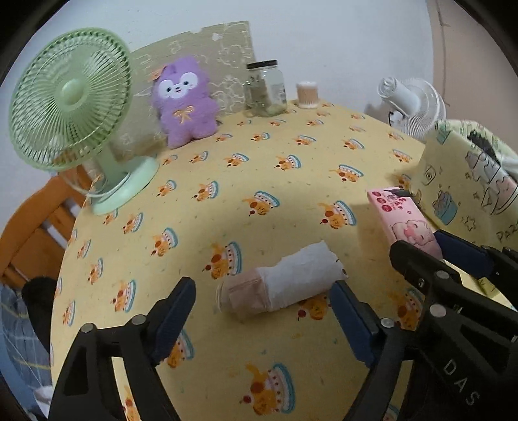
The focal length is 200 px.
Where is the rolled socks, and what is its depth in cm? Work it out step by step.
Location: (281, 283)
Edges: (272, 266), (288, 306)
Size in pixels = sqrt((288 - 272)^2 + (306 - 266)^2) = 43 px
Actual size ≈ 3.1 cm
Depth = focal length * actual size / size in pixels = 200 * 3.1 / 43 = 14.4 cm
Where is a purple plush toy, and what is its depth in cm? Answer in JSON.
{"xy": [186, 103], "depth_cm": 33.6}
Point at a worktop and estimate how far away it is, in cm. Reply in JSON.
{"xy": [259, 168], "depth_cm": 26.5}
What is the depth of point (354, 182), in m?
0.215
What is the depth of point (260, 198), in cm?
22.2
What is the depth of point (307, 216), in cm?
19.3
